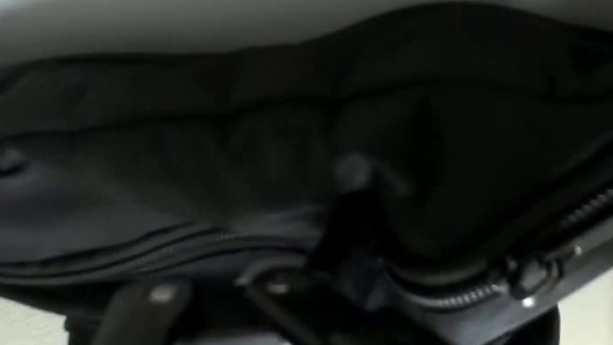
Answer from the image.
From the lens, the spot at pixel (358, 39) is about 159 mm away.
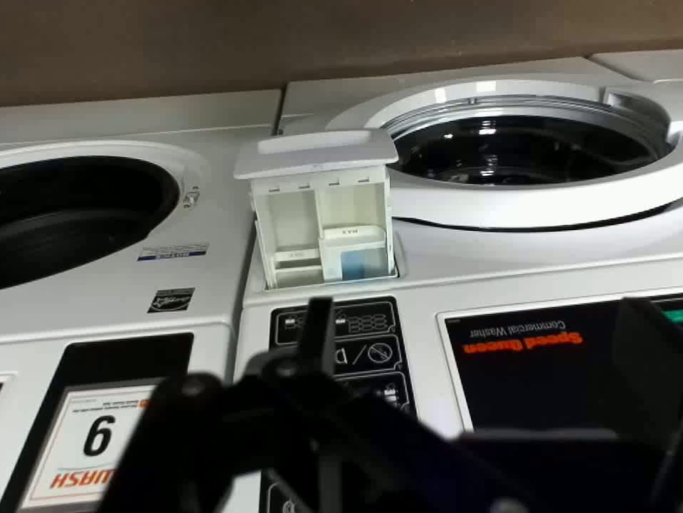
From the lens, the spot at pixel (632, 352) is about 143 mm away.
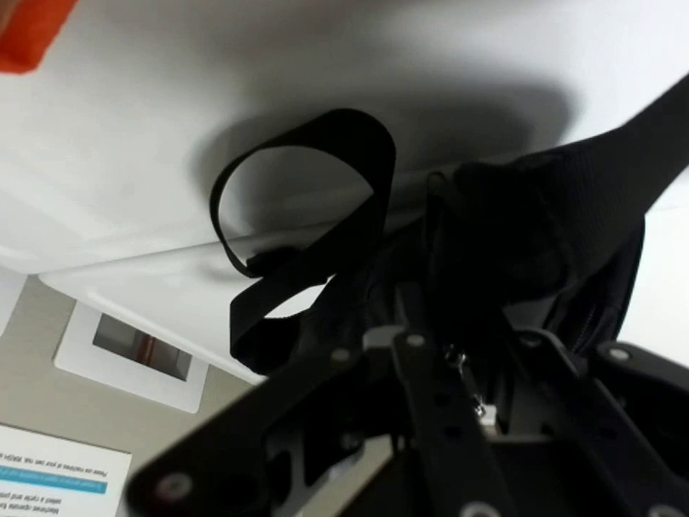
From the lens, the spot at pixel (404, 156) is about 306 mm away.
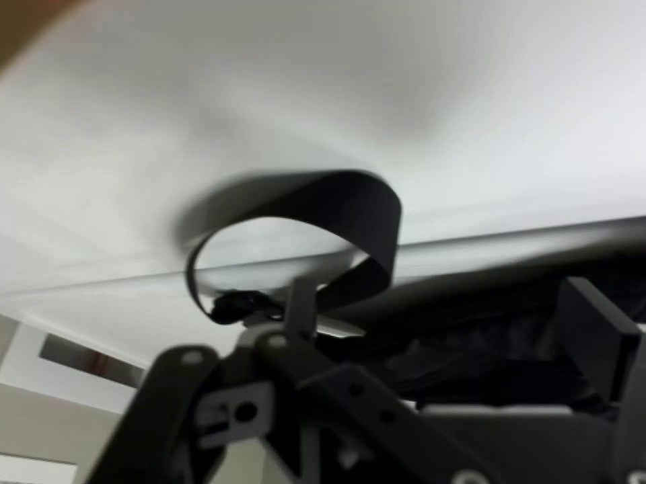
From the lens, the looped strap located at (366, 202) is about 248 mm away.
